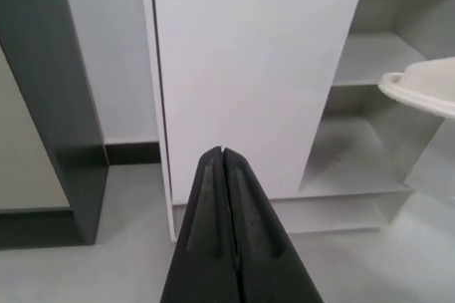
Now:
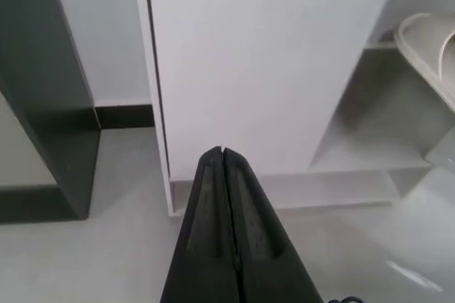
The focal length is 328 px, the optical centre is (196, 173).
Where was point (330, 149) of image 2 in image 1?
[316, 177]
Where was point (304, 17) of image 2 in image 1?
[279, 56]
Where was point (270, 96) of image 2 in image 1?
[257, 123]
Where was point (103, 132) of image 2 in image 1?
[110, 167]
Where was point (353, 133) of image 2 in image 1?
[337, 163]
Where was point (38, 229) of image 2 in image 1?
[47, 254]
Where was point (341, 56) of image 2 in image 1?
[313, 88]
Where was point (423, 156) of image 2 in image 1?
[402, 181]
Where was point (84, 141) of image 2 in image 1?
[93, 174]
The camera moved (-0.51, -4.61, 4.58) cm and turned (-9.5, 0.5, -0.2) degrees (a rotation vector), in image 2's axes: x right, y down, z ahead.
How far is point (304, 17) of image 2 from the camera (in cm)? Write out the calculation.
Same point in image 1: (279, 56)
Lens distortion: small
Without the rotation = (279, 56) rotated by (9.5, -0.5, 0.2) degrees = (283, -9)
Parallax in y = -9 - 17 = -26 px
Pixels from centre = -9 - 173 = -182 px
Depth = (focal length * move down - pixels from centre * move ahead) / parallax = (328 * (-4.61) - (-182) * 4.58) / (-26) = (-1512.08 - (-833.56)) / (-26) = -678.52 / (-26) = 26.1 cm
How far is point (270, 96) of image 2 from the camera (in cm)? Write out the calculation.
Same point in image 1: (257, 123)
Lens distortion: small
Without the rotation = (257, 123) rotated by (9.5, -0.5, 0.2) degrees = (257, 66)
Parallax in y = 66 - 96 = -30 px
Pixels from centre = 66 - 173 = -107 px
Depth = (focal length * move down - pixels from centre * move ahead) / parallax = (328 * (-4.61) - (-107) * 4.58) / (-30) = (-1512.08 - (-490.06)) / (-30) = -1022.02 / (-30) = 34.1 cm
